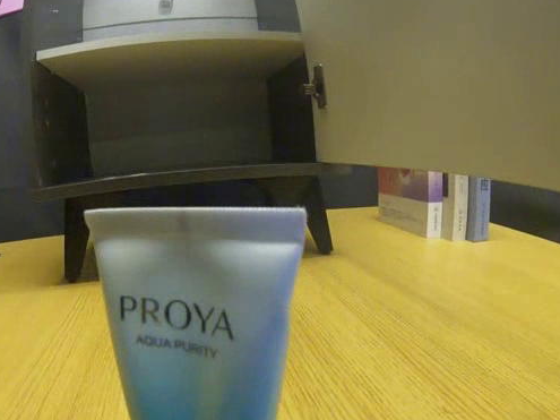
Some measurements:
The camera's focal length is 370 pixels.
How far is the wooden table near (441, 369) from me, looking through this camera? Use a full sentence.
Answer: The wooden table near (441, 369) is at a depth of 20.9 centimeters.
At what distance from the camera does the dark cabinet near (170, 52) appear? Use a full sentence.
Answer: The z-distance from the camera to the dark cabinet near (170, 52) is 40.6 centimeters.
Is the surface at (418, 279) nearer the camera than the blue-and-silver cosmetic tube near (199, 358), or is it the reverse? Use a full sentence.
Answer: Between the surface at (418, 279) and the blue-and-silver cosmetic tube near (199, 358), the one closer to the camera is the blue-and-silver cosmetic tube near (199, 358).
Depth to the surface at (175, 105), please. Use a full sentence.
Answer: The surface at (175, 105) is at a depth of 61.3 centimeters.
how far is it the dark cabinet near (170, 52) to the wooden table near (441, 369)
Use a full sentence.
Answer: A string stretched from the dark cabinet near (170, 52) to the wooden table near (441, 369) would measure 45.8 centimeters.
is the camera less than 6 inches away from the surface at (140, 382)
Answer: Yep.
